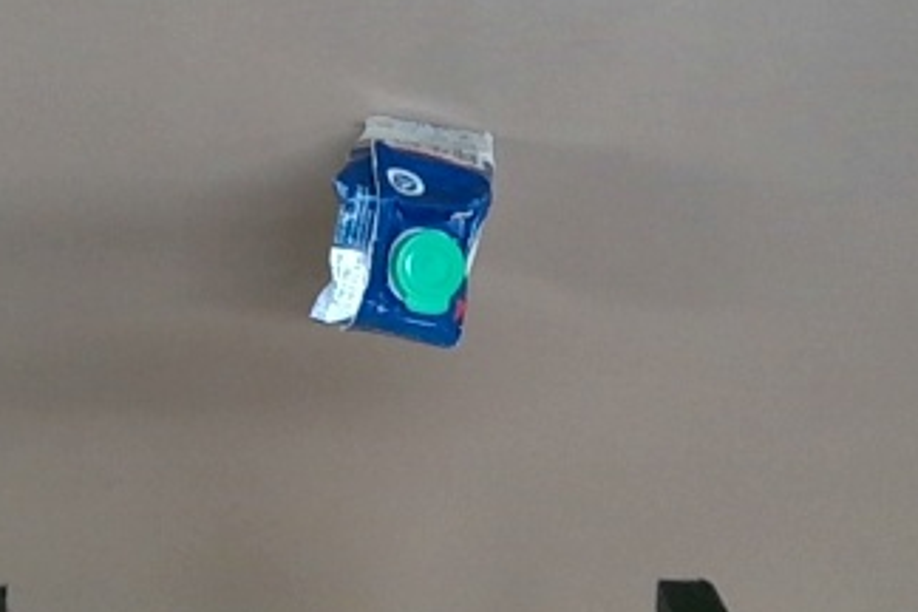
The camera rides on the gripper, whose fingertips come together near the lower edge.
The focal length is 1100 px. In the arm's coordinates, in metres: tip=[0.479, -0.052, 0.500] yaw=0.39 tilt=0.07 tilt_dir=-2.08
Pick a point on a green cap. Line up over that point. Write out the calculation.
Green cap: pixel (429, 267)
Going straight down, the gripper lands at: (413, 232)
Offset right in the image ~ 0.006 m
Offset up in the image ~ -0.014 m
Image right, in the arm's axes = (cos(yaw), sin(yaw)) = (cos(0.39), sin(0.39)) = (0.925, 0.380)
Image up, in the arm's axes = (-sin(yaw), cos(yaw)) = (-0.380, 0.925)
Move = offset right * image right + offset up * image up = 0.006 * (0.925, 0.380) + (-0.014) * (-0.380, 0.925) = (0.011, -0.011) m
Target = tip + move = (0.479, -0.052) + (0.011, -0.011) = (0.490, -0.063) m
Distance to move = sqrt(0.011**2 + (-0.011)**2) = 0.016 m
Lined up to begin with (within 0.02 m)? 0.016 < 0.02, so yes
